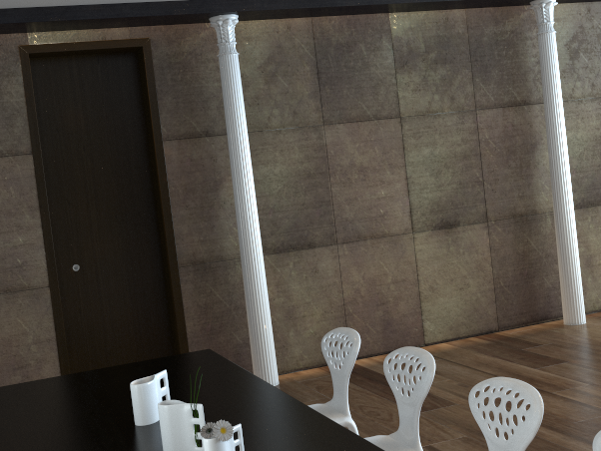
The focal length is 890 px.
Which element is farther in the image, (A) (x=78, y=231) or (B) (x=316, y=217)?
(B) (x=316, y=217)

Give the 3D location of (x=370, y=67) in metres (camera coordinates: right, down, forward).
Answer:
(0.60, -1.34, 7.52)

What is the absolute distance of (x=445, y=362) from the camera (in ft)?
23.2

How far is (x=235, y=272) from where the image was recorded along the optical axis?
7.13 m

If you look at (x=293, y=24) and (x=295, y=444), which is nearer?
(x=295, y=444)

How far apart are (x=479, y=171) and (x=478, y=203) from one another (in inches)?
11.2

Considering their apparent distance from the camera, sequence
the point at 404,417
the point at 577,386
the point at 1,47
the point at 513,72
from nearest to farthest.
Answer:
the point at 404,417
the point at 577,386
the point at 1,47
the point at 513,72

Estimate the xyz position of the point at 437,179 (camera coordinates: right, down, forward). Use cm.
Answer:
(120, -41, 777)

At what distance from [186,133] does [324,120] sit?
1192 millimetres

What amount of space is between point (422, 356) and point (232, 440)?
1327mm

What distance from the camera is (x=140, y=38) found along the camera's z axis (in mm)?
6816

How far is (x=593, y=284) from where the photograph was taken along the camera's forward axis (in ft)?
27.5

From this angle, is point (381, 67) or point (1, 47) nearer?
point (1, 47)

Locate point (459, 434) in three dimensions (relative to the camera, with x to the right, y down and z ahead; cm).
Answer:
(94, 123, 526)

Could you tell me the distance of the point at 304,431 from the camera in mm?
3172

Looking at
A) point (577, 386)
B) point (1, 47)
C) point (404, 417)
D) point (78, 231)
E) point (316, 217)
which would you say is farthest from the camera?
point (316, 217)

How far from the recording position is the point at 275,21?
7209mm

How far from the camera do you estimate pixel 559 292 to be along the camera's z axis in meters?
8.25

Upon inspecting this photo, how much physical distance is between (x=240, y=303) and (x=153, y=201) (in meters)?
1.09

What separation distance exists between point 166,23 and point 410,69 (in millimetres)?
2180

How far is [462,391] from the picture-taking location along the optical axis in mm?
6180

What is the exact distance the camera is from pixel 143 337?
7.11 m

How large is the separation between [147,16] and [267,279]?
90.1 inches
